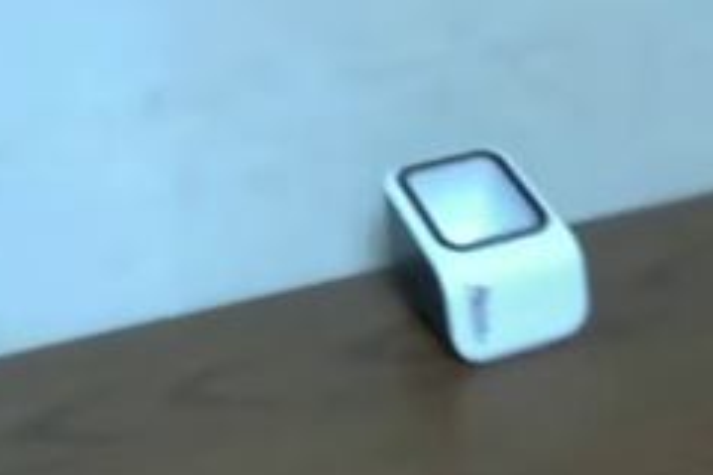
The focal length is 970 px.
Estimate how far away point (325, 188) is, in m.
0.650
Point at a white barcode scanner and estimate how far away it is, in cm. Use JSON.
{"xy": [488, 256], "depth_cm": 54.6}
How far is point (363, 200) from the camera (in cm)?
66.2
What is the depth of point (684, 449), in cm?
47.5
